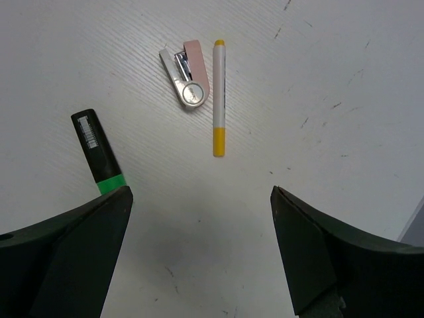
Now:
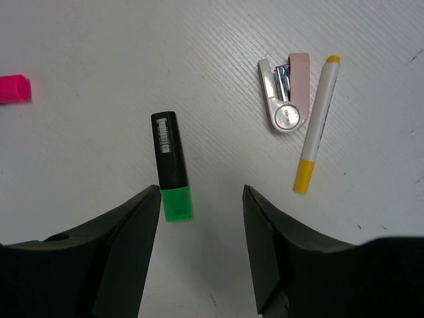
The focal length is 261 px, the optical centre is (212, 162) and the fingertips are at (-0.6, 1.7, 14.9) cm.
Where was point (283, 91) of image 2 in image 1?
[185, 73]
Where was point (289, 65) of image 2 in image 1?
[185, 52]
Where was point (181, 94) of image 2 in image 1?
[96, 92]
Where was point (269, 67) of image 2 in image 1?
[169, 55]
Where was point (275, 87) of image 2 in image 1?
[178, 72]
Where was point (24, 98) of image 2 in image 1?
out of view
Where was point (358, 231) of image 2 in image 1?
[271, 176]
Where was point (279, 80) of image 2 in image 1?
[179, 65]
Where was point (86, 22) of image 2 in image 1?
out of view
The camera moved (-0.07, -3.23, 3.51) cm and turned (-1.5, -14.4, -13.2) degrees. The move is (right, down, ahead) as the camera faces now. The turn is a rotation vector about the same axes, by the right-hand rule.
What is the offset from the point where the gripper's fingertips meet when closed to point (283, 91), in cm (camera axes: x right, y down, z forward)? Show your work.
In image 1: (185, 73)
Lens distortion: small
With the camera's turn undone = (185, 73) rotated by (1.5, 14.4, 13.2) degrees = (273, 68)
Shift in y = 68 - 91 = -23 px
Pixels from centre = 68 - 162 = -94 px
Depth = (focal length * move down - pixels from centre * move ahead) / shift = (261 * (-3.23) - (-94) * 3.51) / (-23) = (-843.03 - (-329.94)) / (-23) = -513.09 / (-23) = 22.3 cm
Right of the camera = (x - centre x) * depth / focal length = (283 - 212) * 22.3 / 261 = 6.1 cm
Down from the camera = (y - centre y) * depth / focal length = (91 - 162) * 22.3 / 261 = -6.1 cm
Offset = (right, down, depth) - fingertips = (6.1, -6.1, 22.3) - (-0.6, 1.7, 14.9) = (6.7, -7.8, 7.4) cm
Between the fingers? no
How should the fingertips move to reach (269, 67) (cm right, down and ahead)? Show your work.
In image 1: (169, 55)
Lens distortion: small
With the camera's turn undone = (169, 55) rotated by (1.5, 14.4, 13.2) degrees = (261, 47)
Shift in y = 47 - 67 = -20 px
Pixels from centre = 47 - 162 = -115 px
Depth = (focal length * move down - pixels from centre * move ahead) / shift = (261 * (-3.23) - (-115) * 3.51) / (-20) = (-843.03 - (-403.65)) / (-20) = -439.38 / (-20) = 22.0 cm
Right of the camera ≈ 4.9 cm
Down from the camera ≈ -8.1 cm
Offset = (right, down, depth) - fingertips = (4.9, -8.1, 22.0) - (-0.6, 1.7, 14.9) = (5.5, -9.8, 7.1) cm
Between the fingers? no
